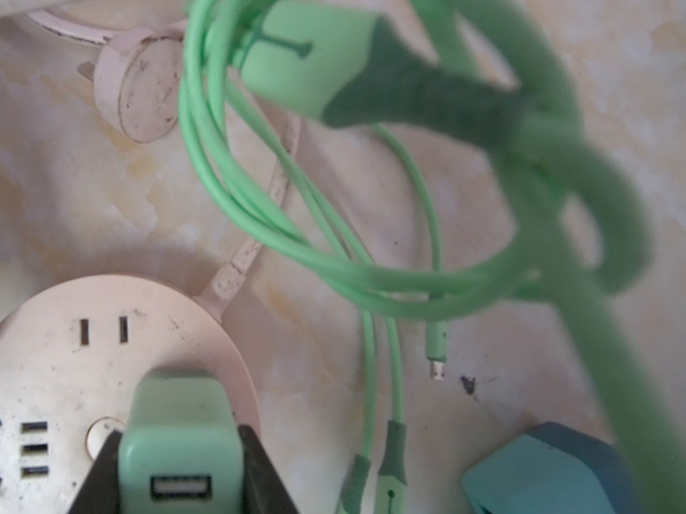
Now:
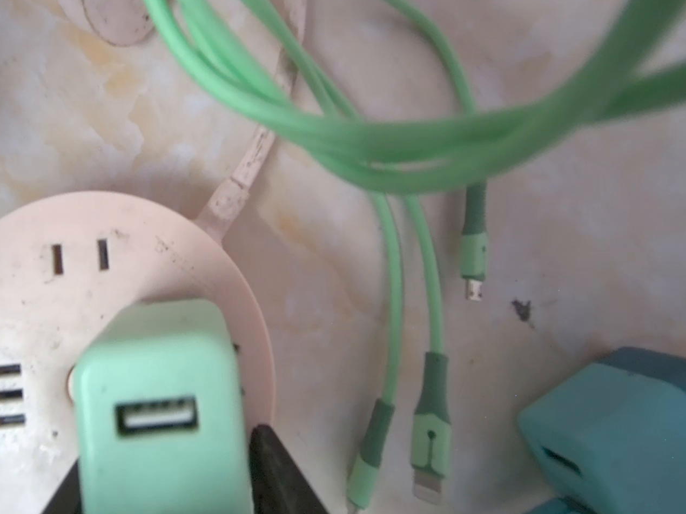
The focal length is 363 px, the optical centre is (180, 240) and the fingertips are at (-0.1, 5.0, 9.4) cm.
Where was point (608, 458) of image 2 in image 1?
out of view
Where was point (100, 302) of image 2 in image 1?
[119, 371]
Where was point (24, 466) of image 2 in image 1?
[45, 512]
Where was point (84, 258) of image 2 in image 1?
[107, 332]
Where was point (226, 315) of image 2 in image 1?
[226, 388]
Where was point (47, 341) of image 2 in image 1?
[72, 402]
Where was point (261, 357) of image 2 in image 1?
[253, 422]
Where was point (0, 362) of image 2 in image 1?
[30, 419]
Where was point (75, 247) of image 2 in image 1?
[100, 322]
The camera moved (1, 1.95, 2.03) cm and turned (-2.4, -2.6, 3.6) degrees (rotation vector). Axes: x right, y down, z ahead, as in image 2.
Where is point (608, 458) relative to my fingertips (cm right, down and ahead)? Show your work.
Match in image 1: out of view, so can't triangulate
Depth by eye ≈ 10.2 cm
Right of the camera ≈ 12.0 cm
Down from the camera ≈ 5.7 cm
Offset = (right, down, depth) − fingertips = (12.0, 5.7, 10.2) − (-0.1, 5.0, 9.4) = (12.1, 0.7, 0.8) cm
If I closed now, would that point be between the fingertips? no
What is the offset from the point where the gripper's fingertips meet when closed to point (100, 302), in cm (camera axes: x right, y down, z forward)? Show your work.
Match in image 1: (119, 371)
Lens distortion: small, but non-square pixels can throw off triangulation
Depth by eye ≈ 10.0 cm
Right of the camera = (x − centre x) × depth ÷ focal length = (100 − 180) × 10.0 ÷ 363 = -2.2 cm
Down from the camera = (y − centre y) × depth ÷ focal length = (302 − 240) × 10.0 ÷ 363 = 1.7 cm
Offset = (right, down, depth) − fingertips = (-2.2, 1.7, 10.0) − (-0.1, 5.0, 9.4) = (-2.1, -3.3, 0.6) cm
If I closed now, would that point be between the fingertips? no
